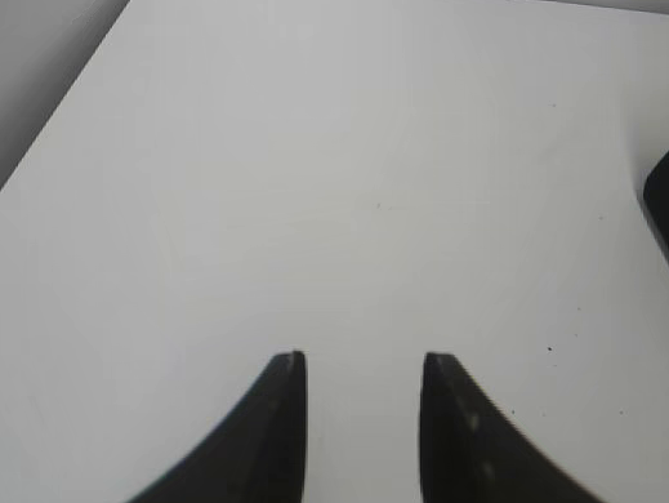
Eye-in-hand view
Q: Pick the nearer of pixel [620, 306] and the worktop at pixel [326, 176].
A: It's pixel [620, 306].
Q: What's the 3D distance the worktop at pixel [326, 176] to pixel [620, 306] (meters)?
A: Roughly 0.223 m in a straight line.
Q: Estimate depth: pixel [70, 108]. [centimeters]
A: The depth is 51.1 cm.
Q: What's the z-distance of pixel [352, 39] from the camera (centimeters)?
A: Pixel [352, 39] sits about 60.4 cm away.
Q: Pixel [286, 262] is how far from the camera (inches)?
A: 16.4 in.
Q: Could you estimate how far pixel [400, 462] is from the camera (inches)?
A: It's roughly 13.1 in from the lens.
